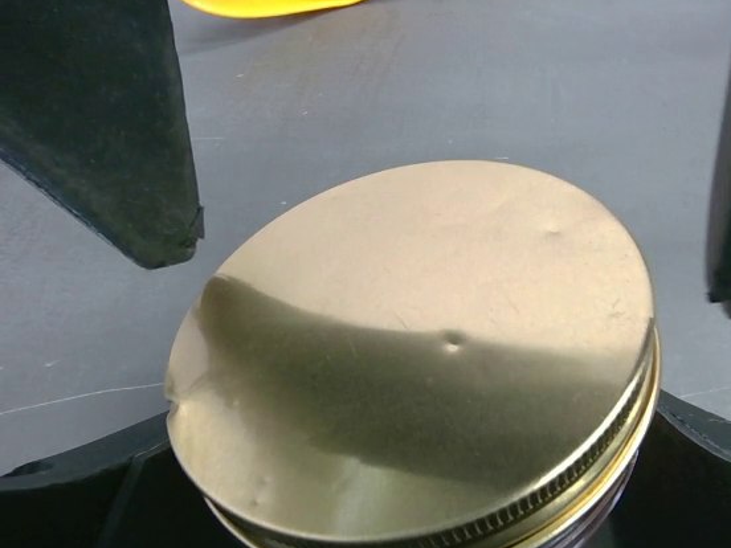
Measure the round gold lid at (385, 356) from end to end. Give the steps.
Physical size: about 7.8 cm
Opposite edges: (170, 362), (650, 350)
Apparent size = sqrt((650 - 170)^2 + (362 - 350)^2) = 480 px
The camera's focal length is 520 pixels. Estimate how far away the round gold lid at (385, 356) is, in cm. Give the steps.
Depth = focal length * physical size / apparent size = 520 * 7.8 / 480 = 8.4 cm
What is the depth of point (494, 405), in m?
0.072
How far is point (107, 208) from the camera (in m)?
0.086
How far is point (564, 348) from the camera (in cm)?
7.6
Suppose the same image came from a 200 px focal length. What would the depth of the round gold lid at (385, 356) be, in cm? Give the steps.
Depth = focal length * physical size / apparent size = 200 * 7.8 / 480 = 3.2 cm
